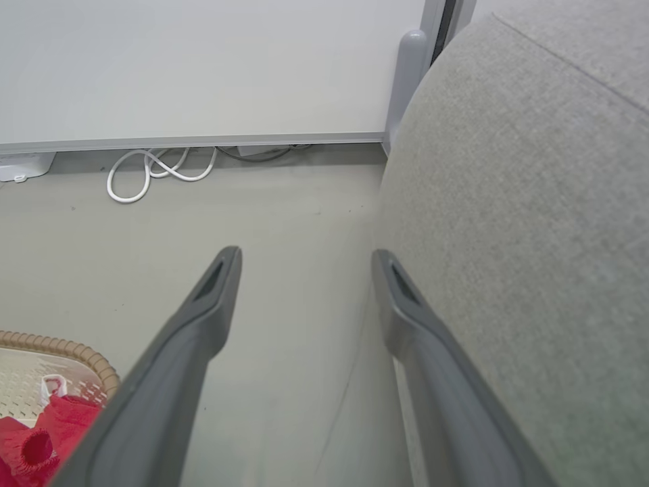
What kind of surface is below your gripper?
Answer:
A smooth, pale grey floor.
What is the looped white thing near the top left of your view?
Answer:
A white cable.
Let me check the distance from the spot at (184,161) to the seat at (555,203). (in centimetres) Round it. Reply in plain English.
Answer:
Straight-line distance, the spot at (184,161) to the seat at (555,203): 65 centimeters.
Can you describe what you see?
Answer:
I see my two grey gripper fingers over a pale grey floor, with a large grey fabric-covered piece of furniture on the right, a basket holding red cloth at the lower left, and a white cable by a white panel at the top.
